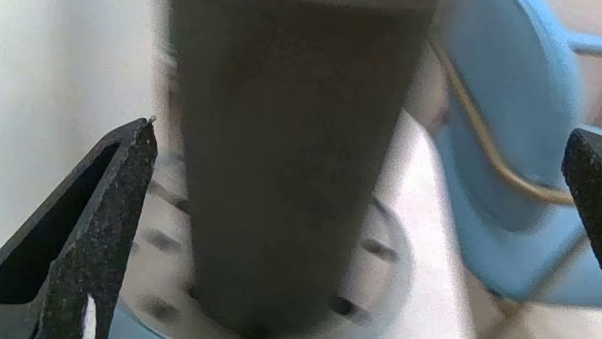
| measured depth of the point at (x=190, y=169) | 172 mm |
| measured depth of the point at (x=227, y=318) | 197 mm |
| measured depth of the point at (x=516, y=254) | 784 mm |
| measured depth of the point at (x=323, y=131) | 147 mm |
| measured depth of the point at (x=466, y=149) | 793 mm |
